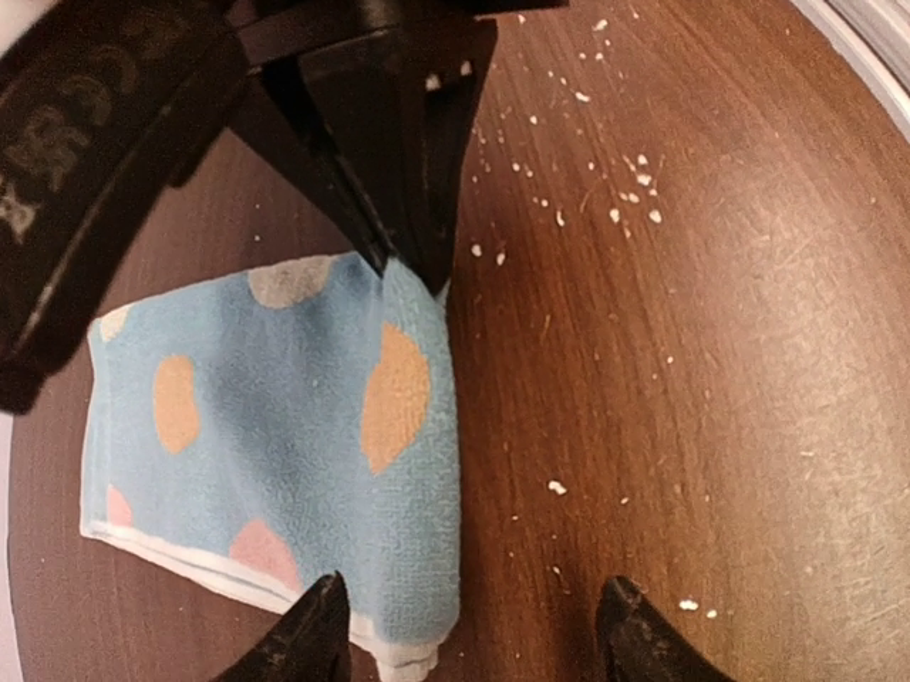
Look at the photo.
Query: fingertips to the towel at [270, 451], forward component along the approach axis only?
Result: 0.068 metres.
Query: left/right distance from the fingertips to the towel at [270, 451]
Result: 0.072 metres left.
